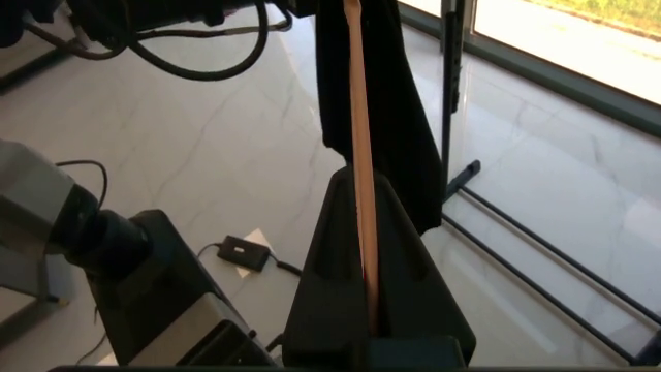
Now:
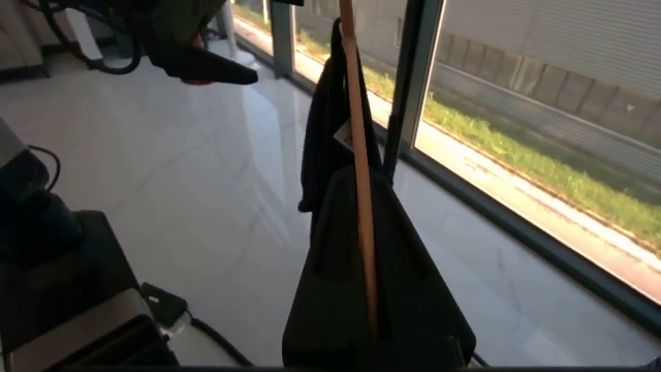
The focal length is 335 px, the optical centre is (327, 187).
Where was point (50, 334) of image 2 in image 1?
[150, 347]
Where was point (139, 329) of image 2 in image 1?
[226, 331]
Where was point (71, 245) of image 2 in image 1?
[141, 255]
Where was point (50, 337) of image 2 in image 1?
[151, 351]
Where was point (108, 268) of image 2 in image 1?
[180, 273]
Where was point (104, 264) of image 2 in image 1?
[175, 269]
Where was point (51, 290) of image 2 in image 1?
[138, 304]
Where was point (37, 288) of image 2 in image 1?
[127, 303]
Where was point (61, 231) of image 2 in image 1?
[126, 247]
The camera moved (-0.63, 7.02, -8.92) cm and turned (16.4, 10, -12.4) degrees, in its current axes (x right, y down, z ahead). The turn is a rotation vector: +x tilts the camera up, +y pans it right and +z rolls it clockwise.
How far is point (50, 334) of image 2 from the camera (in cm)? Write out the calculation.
Same point in image 1: (150, 347)
Lens distortion: small
Corrected for the turn = (150, 347) rotated by (-16.4, -10, 12.4) degrees = (-40, 455)
Parallax in y = 455 - 334 = 121 px
Pixels from centre = 455 - 187 = 268 px
Depth = (focal length × move down - pixels from centre × move ahead) / parallax = (335 × 7.02 - 268 × (-8.92)) / 121 = (2351.7 - (-2390.56)) / 121 = 4742.26 / 121 = 39.2 cm
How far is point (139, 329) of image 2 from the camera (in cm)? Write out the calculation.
Same point in image 1: (226, 331)
Lens distortion: small
Corrected for the turn = (226, 331) rotated by (-16.4, -10, 12.4) degrees = (80, 443)
Parallax in y = 443 - 329 = 114 px
Pixels from centre = 443 - 187 = 256 px
Depth = (focal length × move down - pixels from centre × move ahead) / parallax = (335 × 7.02 - 256 × (-8.92)) / 114 = (2351.7 - (-2283.52)) / 114 = 4635.22 / 114 = 40.7 cm
